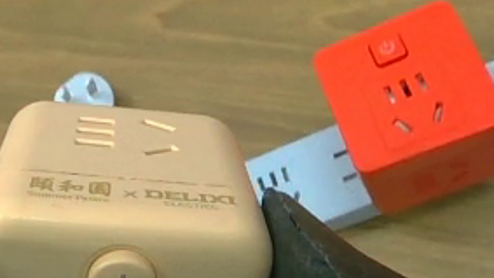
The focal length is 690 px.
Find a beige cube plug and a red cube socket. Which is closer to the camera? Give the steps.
Beige cube plug: pixel (121, 243), depth ~ 12.2 cm
Red cube socket: pixel (416, 100), depth ~ 26.4 cm
Depths: 12.2 < 26.4
Answer: beige cube plug
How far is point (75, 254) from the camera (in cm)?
12.2
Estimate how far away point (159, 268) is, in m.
0.12
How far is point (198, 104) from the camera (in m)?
0.41
